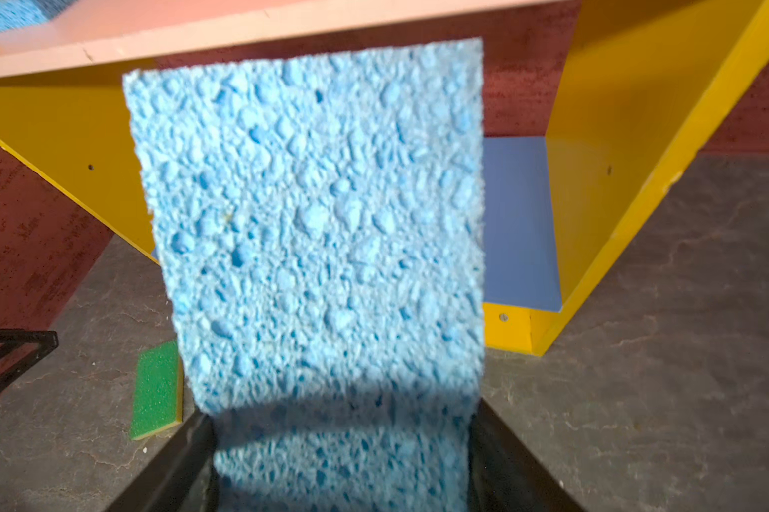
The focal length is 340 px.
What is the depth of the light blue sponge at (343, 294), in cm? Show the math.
Real span ≈ 7.2 cm
Endpoints: (174, 310), (482, 281)
Span in the image = √((482 − 174)² + (310 − 281)²) = 309 px
Depth = focal length × real span ÷ span in the image = 340 × 7.2 ÷ 309 = 7.9 cm
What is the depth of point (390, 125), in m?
0.072
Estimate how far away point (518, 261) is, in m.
0.325
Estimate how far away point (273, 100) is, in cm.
7.0
